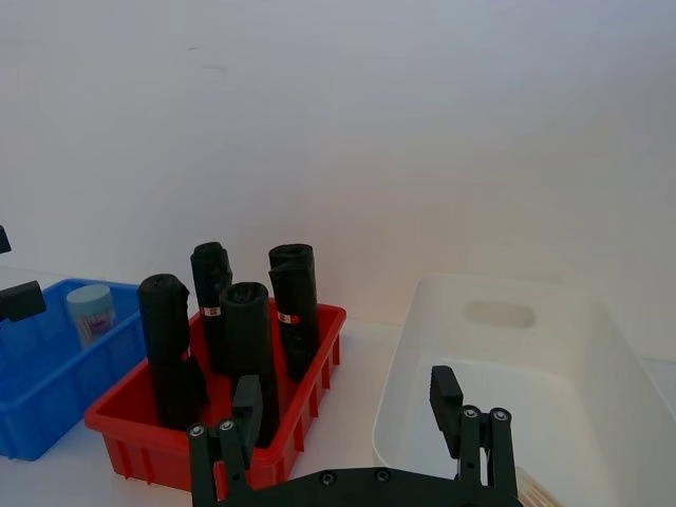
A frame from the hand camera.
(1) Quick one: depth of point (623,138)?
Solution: 445 mm
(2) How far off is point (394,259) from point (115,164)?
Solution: 453 mm
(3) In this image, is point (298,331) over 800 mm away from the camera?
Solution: nope
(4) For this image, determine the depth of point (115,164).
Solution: 643 mm
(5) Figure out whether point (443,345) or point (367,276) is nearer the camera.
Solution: point (443,345)
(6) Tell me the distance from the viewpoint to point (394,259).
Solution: 573 mm
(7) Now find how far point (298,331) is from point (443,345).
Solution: 186 mm
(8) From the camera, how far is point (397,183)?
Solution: 533 mm
